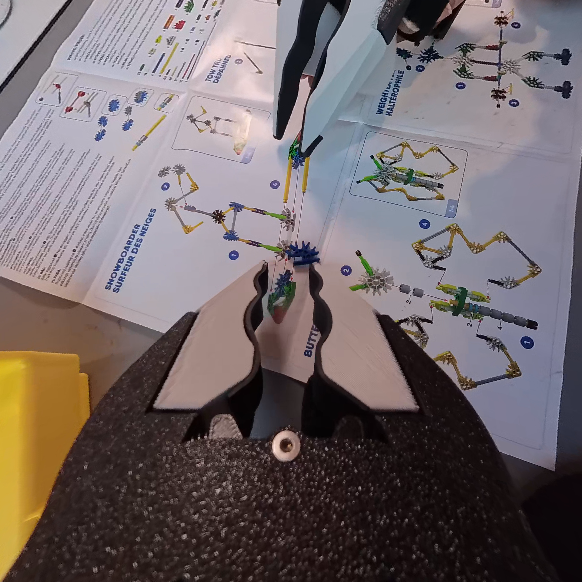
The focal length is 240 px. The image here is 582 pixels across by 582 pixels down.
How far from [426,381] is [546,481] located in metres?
0.123

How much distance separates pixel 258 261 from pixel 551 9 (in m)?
0.305

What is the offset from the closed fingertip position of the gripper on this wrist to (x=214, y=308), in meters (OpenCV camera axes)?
(-0.031, 0.021, -0.055)

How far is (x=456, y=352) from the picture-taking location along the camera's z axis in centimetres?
14.0

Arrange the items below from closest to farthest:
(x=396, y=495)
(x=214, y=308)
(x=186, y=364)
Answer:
(x=396, y=495), (x=186, y=364), (x=214, y=308)

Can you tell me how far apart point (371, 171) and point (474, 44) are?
0.457 ft

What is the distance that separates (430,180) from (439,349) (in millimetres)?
113

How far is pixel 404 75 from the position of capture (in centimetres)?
18.9

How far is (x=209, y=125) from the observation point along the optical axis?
0.631 feet

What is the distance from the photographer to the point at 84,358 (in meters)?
0.156

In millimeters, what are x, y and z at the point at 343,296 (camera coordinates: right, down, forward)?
(23, 2, 106)

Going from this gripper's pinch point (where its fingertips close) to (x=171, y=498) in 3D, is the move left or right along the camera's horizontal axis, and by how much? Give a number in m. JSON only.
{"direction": "left", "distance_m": 0.022}

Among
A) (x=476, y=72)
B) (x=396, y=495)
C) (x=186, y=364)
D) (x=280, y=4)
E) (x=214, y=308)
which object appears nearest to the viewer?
(x=396, y=495)

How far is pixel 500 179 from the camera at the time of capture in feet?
0.532

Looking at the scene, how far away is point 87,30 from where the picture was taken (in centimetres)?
23.0

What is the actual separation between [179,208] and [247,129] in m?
0.081

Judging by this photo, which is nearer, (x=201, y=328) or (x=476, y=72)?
(x=201, y=328)

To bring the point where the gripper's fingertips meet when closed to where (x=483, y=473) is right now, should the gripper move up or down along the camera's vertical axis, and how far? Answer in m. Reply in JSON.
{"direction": "down", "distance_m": 0.053}

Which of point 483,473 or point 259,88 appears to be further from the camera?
point 259,88

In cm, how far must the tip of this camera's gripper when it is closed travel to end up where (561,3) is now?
30.3

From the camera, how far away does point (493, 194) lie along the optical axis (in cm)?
16.0

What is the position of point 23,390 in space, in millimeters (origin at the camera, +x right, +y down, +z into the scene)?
(-114, 42, 104)

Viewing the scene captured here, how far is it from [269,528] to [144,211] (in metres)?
0.198

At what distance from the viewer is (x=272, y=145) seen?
0.602 ft

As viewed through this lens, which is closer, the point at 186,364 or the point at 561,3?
the point at 186,364

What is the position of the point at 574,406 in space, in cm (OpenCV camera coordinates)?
(14.9, 6.1, 12.8)

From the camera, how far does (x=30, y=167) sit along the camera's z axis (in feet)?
0.646
